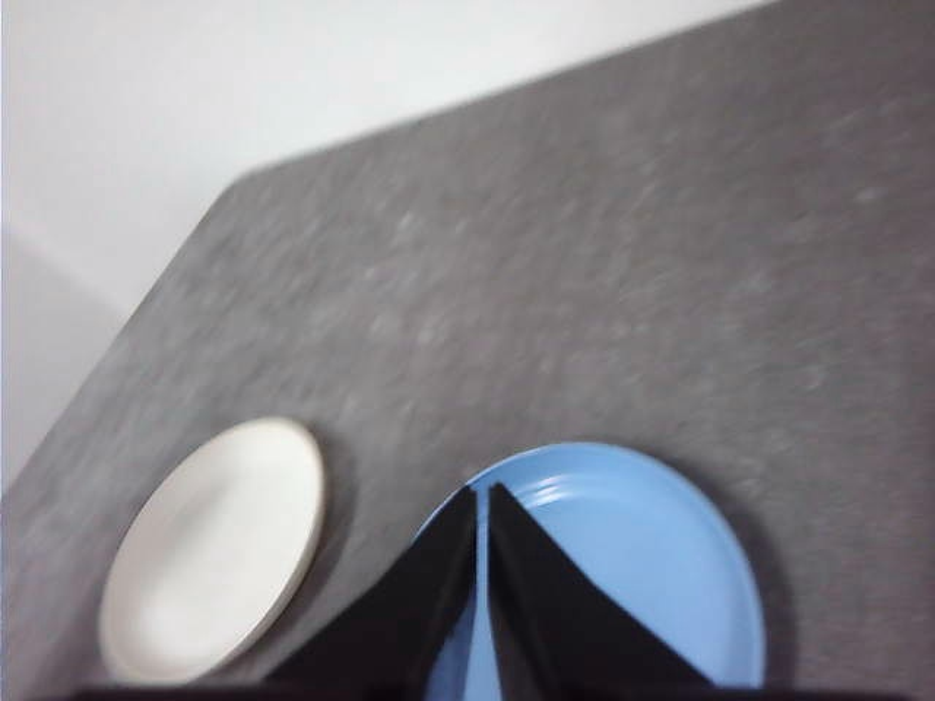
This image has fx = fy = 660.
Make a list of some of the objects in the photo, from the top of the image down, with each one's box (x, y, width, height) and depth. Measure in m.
white plate: [99, 418, 225, 265]; 0.502 m
blue plate: [430, 443, 336, 258]; 0.346 m

